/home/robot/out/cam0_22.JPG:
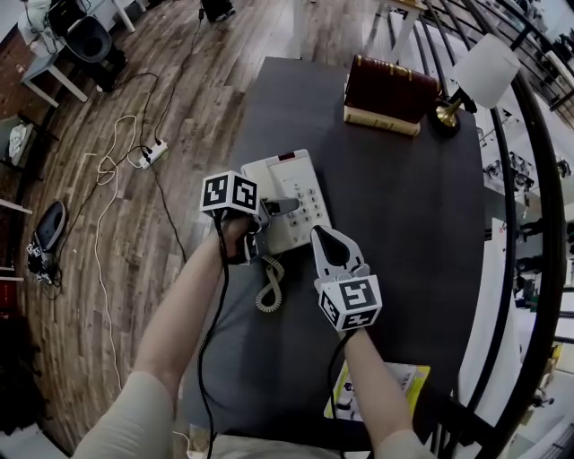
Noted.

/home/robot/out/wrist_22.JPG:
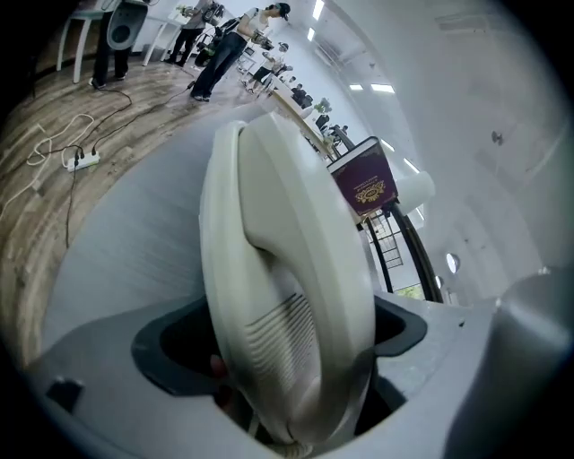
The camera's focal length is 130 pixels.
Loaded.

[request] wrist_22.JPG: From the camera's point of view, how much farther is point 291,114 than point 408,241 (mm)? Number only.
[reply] 347
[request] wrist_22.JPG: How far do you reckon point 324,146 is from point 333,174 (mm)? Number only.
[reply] 1127
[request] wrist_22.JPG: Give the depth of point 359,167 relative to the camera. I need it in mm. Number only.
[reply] 318
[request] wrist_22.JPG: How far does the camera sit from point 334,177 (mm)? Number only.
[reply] 346
